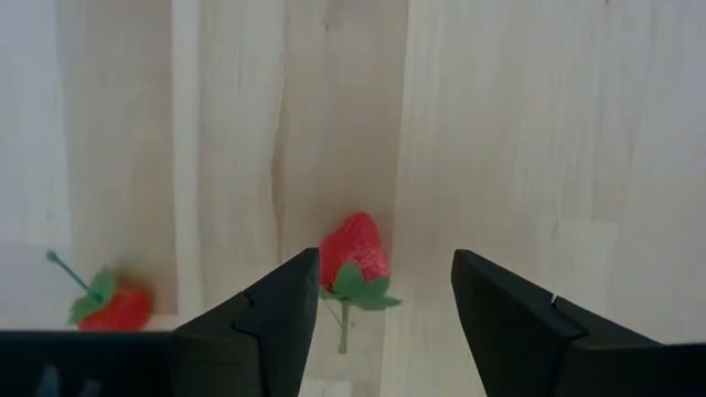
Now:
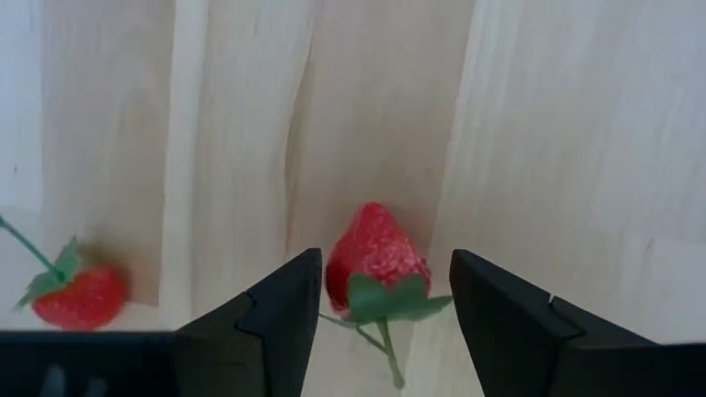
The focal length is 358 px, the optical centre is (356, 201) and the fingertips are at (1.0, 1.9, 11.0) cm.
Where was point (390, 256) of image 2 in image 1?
[372, 254]
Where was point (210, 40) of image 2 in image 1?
[203, 89]
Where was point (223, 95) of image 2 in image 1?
[217, 132]
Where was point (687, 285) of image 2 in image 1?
[587, 253]
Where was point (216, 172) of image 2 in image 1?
[217, 197]
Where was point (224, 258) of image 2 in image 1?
[229, 268]
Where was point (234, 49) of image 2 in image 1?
[223, 94]
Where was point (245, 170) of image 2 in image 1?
[240, 190]
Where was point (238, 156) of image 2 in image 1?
[234, 181]
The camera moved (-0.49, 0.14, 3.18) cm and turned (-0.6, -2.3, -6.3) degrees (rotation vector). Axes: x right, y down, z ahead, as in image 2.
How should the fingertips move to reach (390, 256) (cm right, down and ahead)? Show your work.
In image 1: (372, 254)
Lens distortion: small
Without the rotation = (372, 254) rotated by (0.6, 2.3, 6.3) degrees = (381, 253)
Disparity in x = 381 - 390 = -9 px, too small to triangulate
Depth ~ 10.0 cm
Right of the camera = (x - centre x) * depth / focal length = (390 - 356) * 10.0 / 358 = 0.9 cm
Down from the camera = (y - centre y) * depth / focal length = (256 - 201) * 10.0 / 358 = 1.5 cm
From the fingertips = (right, down, depth) - fingertips = (0.9, 1.5, 10.0) - (1.0, 1.9, 11.0) = (-0.1, -0.4, -1.0) cm
Between the fingers? yes
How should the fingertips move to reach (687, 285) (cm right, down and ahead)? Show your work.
In image 1: (587, 253)
Lens distortion: small
Without the rotation = (587, 253) rotated by (0.6, 2.3, 6.3) degrees = (600, 277)
Disparity in x = 600 - 687 = -87 px
Pixels from centre = 600 - 356 = 244 px
Depth = (focal length * move right - pixels from centre * move ahead) / disparity = (358 * (-0.49) - 244 * 3.18) / (-87) = (-175.42 - 775.92) / (-87) = -951.34 / (-87) = 10.9 cm
Right of the camera = (x - centre x) * depth / focal length = (687 - 356) * 10.9 / 358 = 10.1 cm
Down from the camera = (y - centre y) * depth / focal length = (285 - 201) * 10.9 / 358 = 2.6 cm
From the fingertips = (right, down, depth) - fingertips = (10.1, 2.6, 10.9) - (1.0, 1.9, 11.0) = (9.1, 0.7, -0.1) cm
Between the fingers? no
